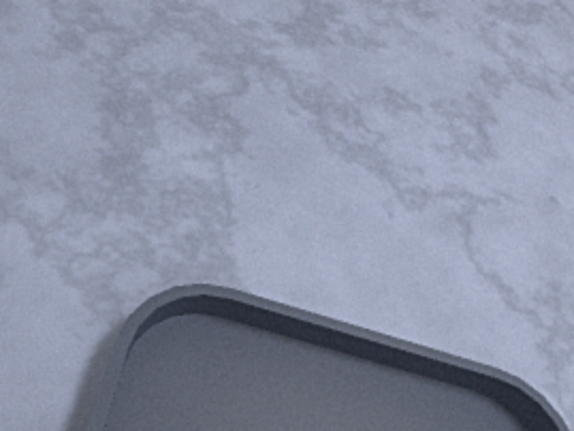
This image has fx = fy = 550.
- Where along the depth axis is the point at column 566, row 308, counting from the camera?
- Approximately 42.4 centimetres.
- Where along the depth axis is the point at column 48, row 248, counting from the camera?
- Approximately 29.9 centimetres.
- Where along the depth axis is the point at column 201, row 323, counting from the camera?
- Approximately 30.1 centimetres.
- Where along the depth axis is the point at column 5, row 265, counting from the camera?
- Approximately 28.3 centimetres.
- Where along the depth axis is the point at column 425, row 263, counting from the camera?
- Approximately 40.0 centimetres.
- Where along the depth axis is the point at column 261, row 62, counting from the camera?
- Approximately 48.0 centimetres.
